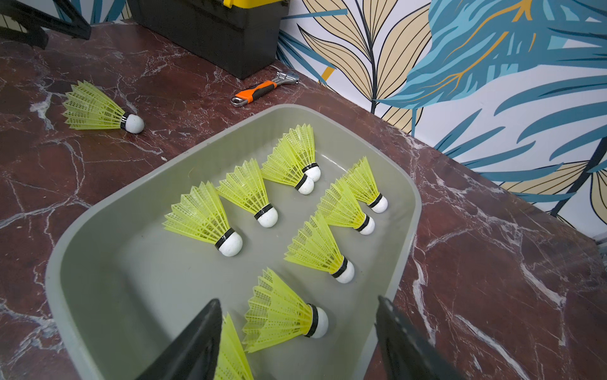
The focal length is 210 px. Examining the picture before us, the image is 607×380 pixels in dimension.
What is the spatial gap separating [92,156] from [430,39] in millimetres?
599

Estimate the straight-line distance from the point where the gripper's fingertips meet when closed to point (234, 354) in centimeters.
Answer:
12.2

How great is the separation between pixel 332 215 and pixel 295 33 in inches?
19.23

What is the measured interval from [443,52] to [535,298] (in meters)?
0.414

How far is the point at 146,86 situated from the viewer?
0.396 m

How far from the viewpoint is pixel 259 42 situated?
0.454 metres

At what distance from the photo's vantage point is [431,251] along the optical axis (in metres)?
0.319

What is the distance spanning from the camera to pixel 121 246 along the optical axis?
0.220 m

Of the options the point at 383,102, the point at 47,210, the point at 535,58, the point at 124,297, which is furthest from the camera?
the point at 383,102

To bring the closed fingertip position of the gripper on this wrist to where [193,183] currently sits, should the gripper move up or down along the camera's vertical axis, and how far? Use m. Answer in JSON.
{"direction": "up", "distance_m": 0.055}

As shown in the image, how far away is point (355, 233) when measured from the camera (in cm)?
30.2

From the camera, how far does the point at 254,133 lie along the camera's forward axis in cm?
32.0

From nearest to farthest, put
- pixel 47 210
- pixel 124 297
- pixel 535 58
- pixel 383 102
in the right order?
1. pixel 124 297
2. pixel 47 210
3. pixel 535 58
4. pixel 383 102

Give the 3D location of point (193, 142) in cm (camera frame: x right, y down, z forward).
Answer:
(-16.9, -6.8, 34.3)

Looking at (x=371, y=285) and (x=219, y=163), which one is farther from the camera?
(x=219, y=163)

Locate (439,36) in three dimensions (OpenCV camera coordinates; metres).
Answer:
(0.271, -0.268, 0.407)

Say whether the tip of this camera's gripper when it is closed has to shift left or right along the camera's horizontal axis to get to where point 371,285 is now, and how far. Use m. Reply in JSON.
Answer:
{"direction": "right", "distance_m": 0.084}

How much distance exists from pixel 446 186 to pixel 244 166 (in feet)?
1.266

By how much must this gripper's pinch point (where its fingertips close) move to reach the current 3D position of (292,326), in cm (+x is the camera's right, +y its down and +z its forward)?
(-0.6, 6.6, 9.6)

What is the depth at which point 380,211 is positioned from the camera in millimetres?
323

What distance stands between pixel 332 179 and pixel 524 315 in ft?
1.029

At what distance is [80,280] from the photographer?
171mm

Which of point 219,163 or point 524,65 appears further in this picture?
point 524,65

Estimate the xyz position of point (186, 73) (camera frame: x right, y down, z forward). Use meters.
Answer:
(-0.236, -0.224, 0.449)

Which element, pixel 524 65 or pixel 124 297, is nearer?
pixel 124 297

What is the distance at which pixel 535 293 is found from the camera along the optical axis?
315 millimetres

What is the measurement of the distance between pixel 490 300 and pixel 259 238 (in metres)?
0.326
